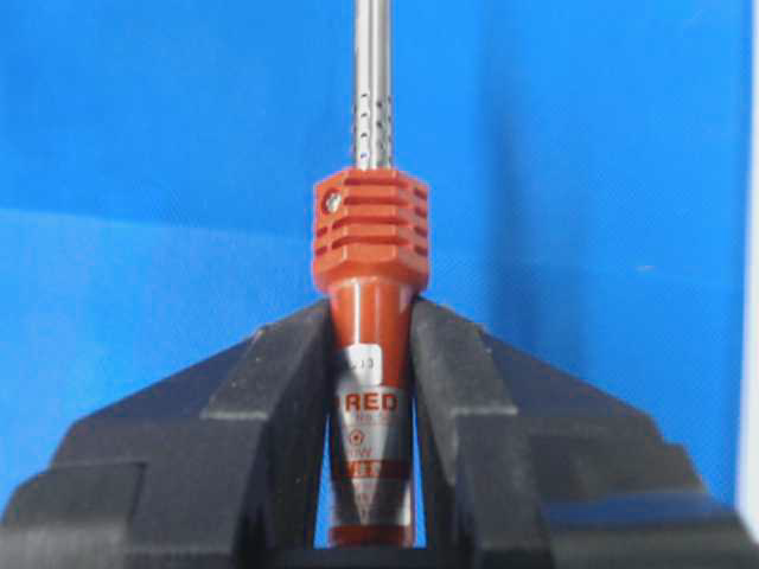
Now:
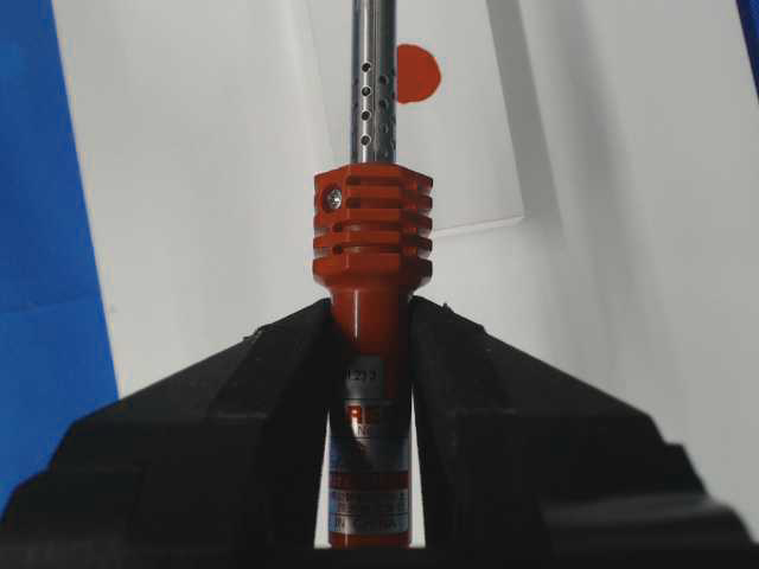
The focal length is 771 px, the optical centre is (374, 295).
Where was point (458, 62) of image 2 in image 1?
out of view
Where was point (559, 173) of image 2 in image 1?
out of view
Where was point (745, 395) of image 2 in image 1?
out of view
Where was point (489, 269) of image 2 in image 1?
out of view
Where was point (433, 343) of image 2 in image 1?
on the gripper
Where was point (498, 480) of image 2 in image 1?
on the gripper
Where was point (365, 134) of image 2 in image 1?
moved
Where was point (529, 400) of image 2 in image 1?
on the gripper
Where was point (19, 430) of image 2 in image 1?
[584, 365]
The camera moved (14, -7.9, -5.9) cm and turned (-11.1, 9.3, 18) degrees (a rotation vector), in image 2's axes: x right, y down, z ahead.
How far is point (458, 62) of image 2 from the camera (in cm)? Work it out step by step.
Same point in image 1: out of view, so can't triangulate
Estimated depth ≈ 23.9 cm
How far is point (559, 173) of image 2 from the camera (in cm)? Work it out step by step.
Same point in image 1: out of view, so can't triangulate
Estimated depth ≈ 25.7 cm
